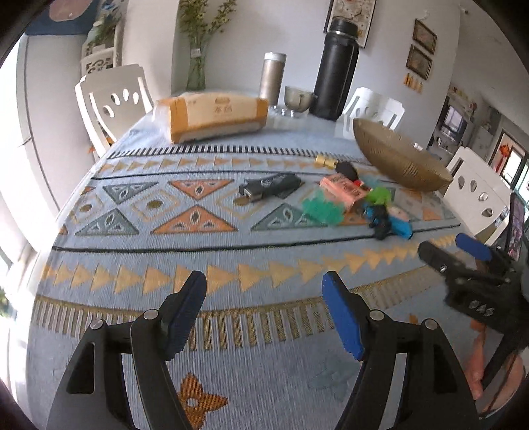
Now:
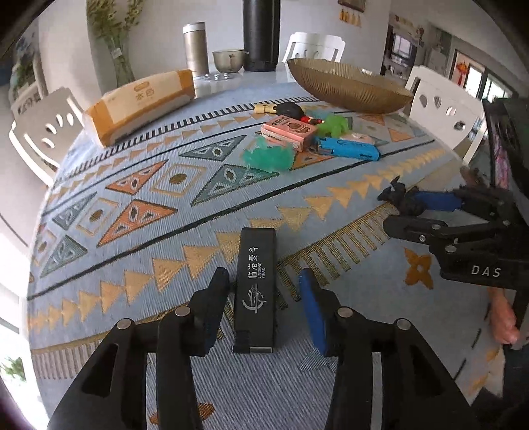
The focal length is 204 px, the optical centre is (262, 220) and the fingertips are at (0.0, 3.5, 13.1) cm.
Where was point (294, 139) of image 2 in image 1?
[346, 199]
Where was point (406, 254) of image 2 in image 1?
[410, 318]
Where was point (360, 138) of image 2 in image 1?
[398, 213]
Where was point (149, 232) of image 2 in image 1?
[208, 240]
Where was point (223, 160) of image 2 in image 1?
[283, 199]
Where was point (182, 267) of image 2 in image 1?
[233, 279]
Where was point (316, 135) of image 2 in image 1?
[364, 201]
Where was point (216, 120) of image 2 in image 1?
[281, 158]
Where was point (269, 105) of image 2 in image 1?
[329, 158]
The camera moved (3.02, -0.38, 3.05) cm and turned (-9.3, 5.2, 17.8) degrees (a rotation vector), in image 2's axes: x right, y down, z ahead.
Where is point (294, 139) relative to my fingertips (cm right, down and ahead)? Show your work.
In image 1: (346, 199)
Lens distortion: too large to triangulate
Estimated depth: about 21.0 cm
Right of the camera: about 3.6 cm
Down from the camera: about -8.9 cm
Offset = (right, down, depth) - fingertips = (3.6, -8.9, 21.0) - (0.0, 3.5, 13.1) = (3.6, -12.4, 7.9) cm
Between the fingers? no
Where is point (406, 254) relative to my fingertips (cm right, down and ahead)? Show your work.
In image 1: (410, 318)
Lens distortion: too large to triangulate
Estimated depth: about 13.7 cm
Right of the camera: about 12.1 cm
Down from the camera: about 2.8 cm
Offset = (right, down, depth) - fingertips = (12.1, 2.8, 13.7) - (0.0, 3.5, 13.1) = (12.1, -0.7, 0.6) cm
Between the fingers? no
